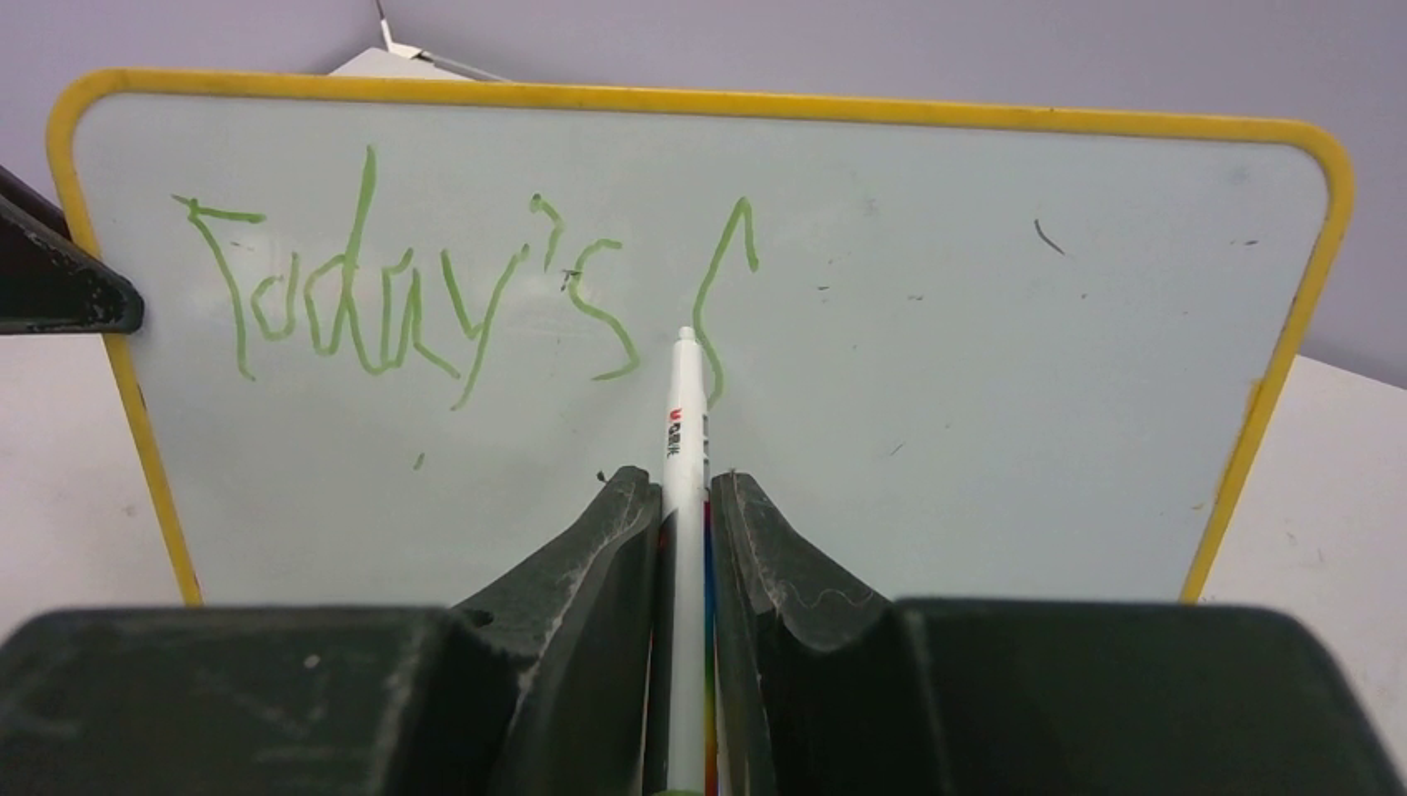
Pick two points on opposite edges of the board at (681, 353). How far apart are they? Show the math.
Actual size: about 34.3 cm
Endpoints: (136, 334), (1285, 375)
Size in the image = sqrt((1285 - 136)^2 + (375 - 334)^2) = 1150 px
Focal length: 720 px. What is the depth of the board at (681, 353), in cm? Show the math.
Distance from the camera = focal length * actual size / size in the image = 720 * 34.3 / 1150 = 21.5 cm
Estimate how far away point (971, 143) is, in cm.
19.4
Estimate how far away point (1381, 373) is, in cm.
50.4
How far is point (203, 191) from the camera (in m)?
0.193
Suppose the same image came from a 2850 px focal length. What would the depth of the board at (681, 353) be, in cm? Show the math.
Distance from the camera = focal length * actual size / size in the image = 2850 * 34.3 / 1150 = 85.0 cm
